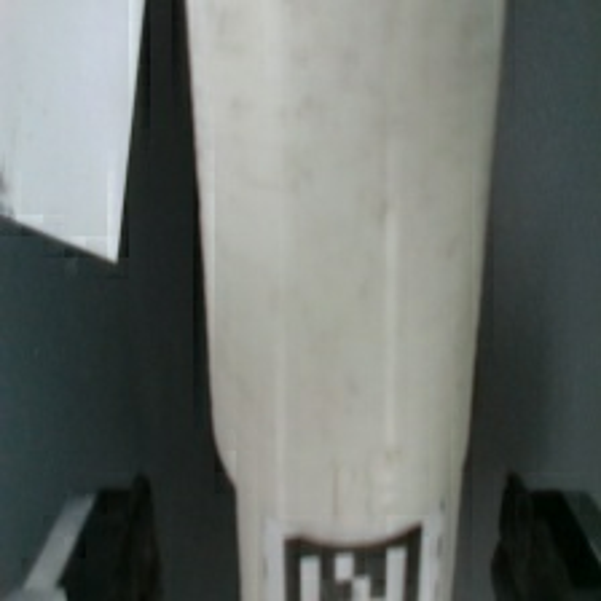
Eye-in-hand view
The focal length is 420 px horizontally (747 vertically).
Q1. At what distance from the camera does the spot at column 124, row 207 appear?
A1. 8.9 cm

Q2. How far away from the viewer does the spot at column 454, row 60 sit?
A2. 4.7 cm

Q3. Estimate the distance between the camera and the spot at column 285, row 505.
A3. 5.1 cm

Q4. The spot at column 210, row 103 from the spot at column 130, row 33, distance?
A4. 4.6 cm

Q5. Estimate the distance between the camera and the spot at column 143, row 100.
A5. 8.7 cm

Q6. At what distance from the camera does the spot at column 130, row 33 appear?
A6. 8.5 cm

